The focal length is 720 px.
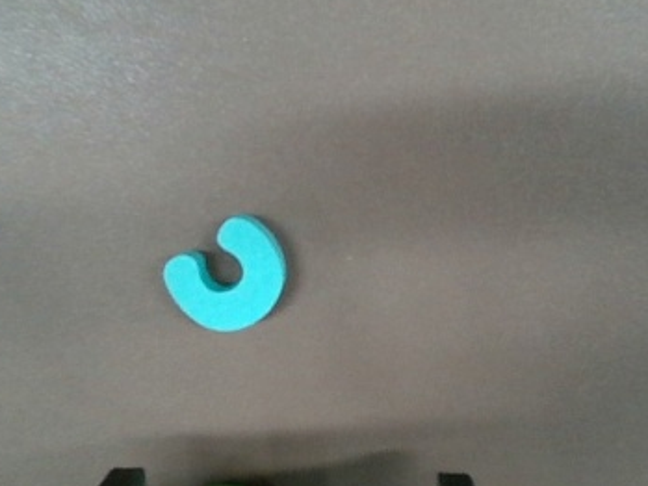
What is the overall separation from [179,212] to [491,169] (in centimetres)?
6.8

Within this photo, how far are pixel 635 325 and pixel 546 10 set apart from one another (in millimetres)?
72

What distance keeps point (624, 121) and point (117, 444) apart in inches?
5.35

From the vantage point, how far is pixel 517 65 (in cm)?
15.0

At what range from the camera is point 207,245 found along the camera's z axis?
6.29 inches

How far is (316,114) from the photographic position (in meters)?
0.153

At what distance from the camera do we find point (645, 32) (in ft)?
0.483

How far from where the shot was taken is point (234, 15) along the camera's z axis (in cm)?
15.0

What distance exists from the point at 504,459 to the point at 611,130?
78mm

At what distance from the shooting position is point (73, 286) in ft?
0.535

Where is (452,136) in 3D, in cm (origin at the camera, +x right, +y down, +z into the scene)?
(2.7, -2.3, 15.3)

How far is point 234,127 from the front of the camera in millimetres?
154

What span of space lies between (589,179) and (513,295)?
3.0 cm

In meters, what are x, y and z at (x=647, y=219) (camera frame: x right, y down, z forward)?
(0.070, -0.005, 0.155)

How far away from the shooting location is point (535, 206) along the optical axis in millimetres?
155

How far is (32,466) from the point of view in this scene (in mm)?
172

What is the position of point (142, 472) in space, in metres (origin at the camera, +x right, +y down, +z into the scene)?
(-0.041, 0.052, 0.162)

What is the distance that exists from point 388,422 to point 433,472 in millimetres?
17
